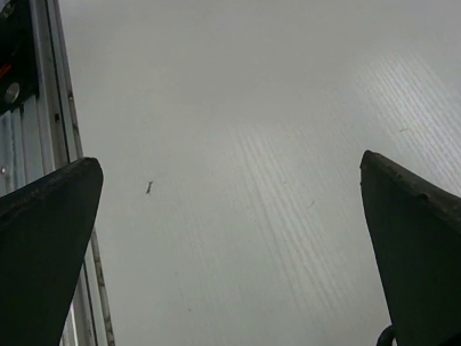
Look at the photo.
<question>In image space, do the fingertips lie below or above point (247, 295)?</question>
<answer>above</answer>
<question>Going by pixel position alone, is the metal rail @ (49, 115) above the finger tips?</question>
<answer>yes</answer>
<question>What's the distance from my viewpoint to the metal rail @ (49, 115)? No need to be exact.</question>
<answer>535 millimetres</answer>
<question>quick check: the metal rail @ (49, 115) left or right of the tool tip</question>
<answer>left</answer>
